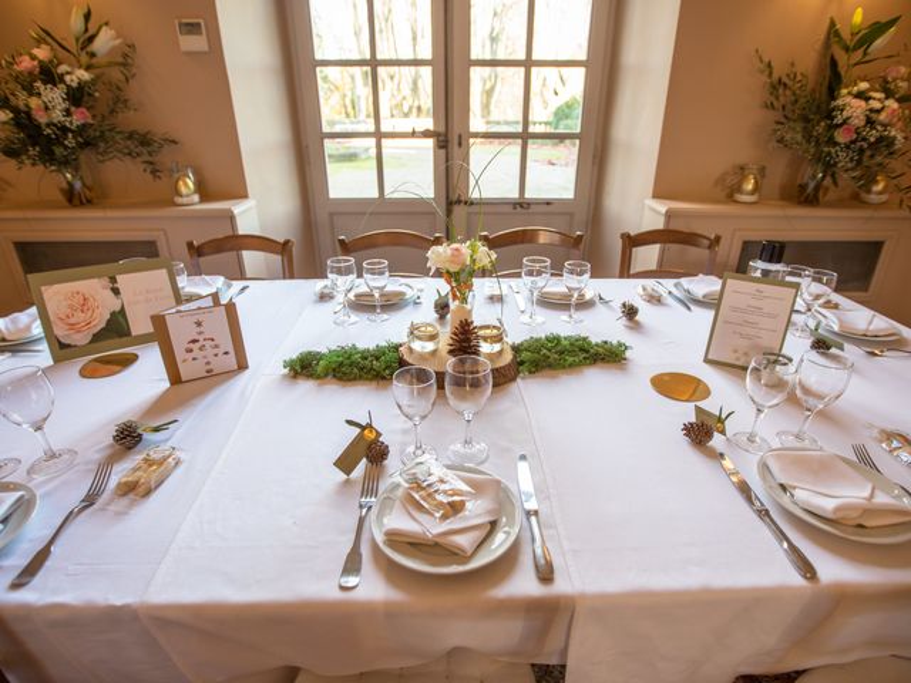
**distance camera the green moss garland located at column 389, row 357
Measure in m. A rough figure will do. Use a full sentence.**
The z-distance from the camera to the green moss garland located at column 389, row 357 is 1.43 m.

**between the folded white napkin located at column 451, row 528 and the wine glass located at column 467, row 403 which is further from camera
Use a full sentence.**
Of the folded white napkin located at column 451, row 528 and the wine glass located at column 467, row 403, the one farther from the camera is the wine glass.

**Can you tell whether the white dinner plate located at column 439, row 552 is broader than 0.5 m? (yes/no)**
No.

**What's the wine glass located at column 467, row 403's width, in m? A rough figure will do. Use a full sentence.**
A gripper closing on the wine glass located at column 467, row 403 needs an opening of about 0.07 m.

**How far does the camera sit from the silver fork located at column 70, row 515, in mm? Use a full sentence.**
The distance from the camera to the silver fork located at column 70, row 515 is 979 mm.

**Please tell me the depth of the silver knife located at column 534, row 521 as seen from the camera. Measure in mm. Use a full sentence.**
From where the picture was taken, the silver knife located at column 534, row 521 is about 960 mm away.

